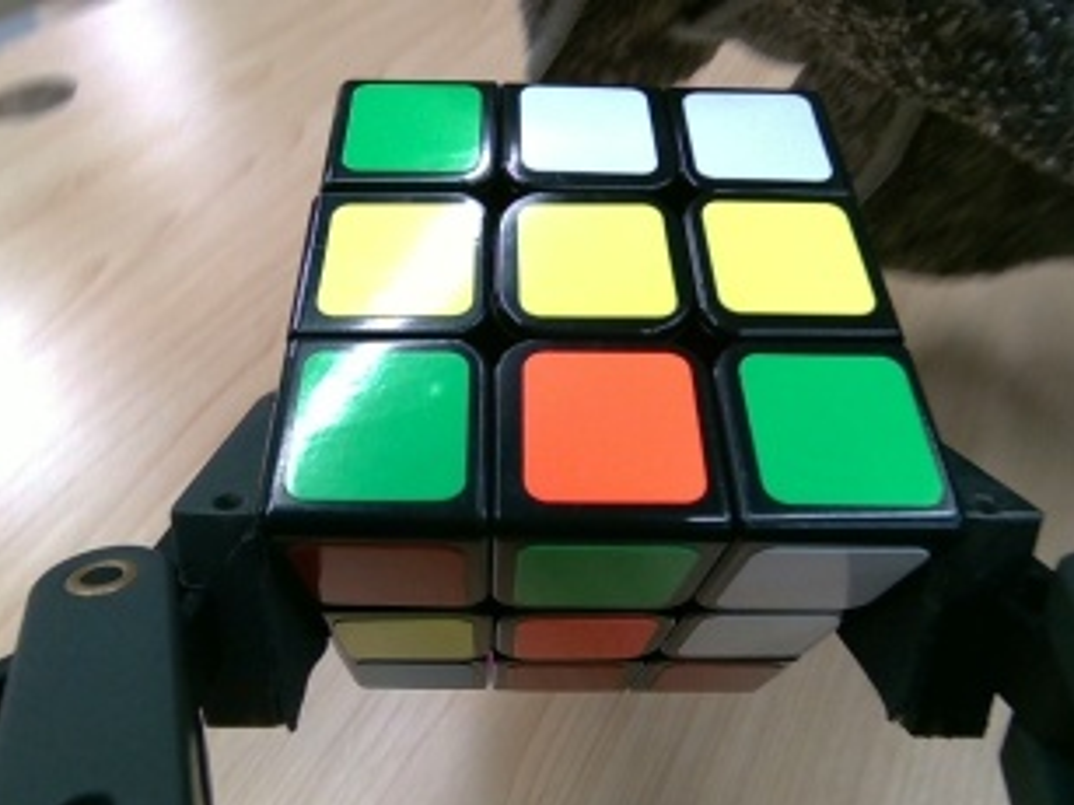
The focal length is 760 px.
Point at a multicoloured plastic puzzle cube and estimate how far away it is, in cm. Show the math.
Position in the image: (606, 467)
Edges: (281, 385), (918, 385)
Size in the image = 918 - 281 = 637 px
Real size ≈ 5.1 cm
Distance = focal length · real size / size in the image = 760 · 5.1 / 637 = 6.1 cm
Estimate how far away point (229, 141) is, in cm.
35.4
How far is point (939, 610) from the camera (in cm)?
6.1
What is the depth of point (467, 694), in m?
0.170
